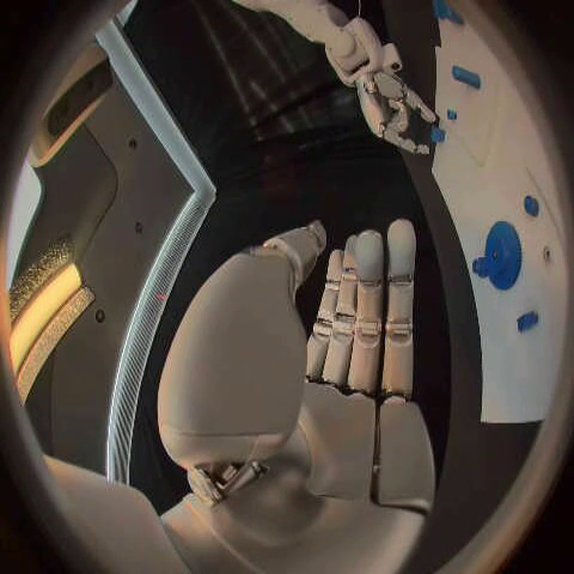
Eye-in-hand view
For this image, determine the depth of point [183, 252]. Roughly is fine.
In this image, the depth of point [183, 252] is roughly 1.4 meters.

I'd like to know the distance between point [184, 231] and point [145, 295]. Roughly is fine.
The direct distance between point [184, 231] and point [145, 295] works out to 0.6 meters.

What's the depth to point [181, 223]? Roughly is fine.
In this image, the depth of point [181, 223] is roughly 1.4 meters.

